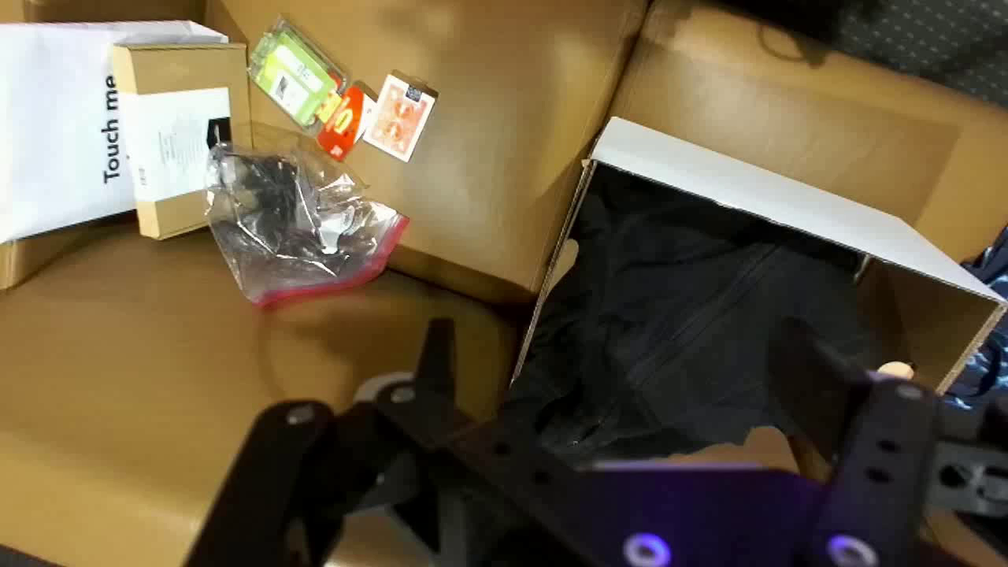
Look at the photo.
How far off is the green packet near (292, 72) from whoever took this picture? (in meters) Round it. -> ~0.78 m
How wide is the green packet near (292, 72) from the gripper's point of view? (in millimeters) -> ~115 mm
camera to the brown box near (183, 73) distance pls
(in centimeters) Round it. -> ~71 cm
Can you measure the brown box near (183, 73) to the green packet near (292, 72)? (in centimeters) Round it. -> ~13 cm
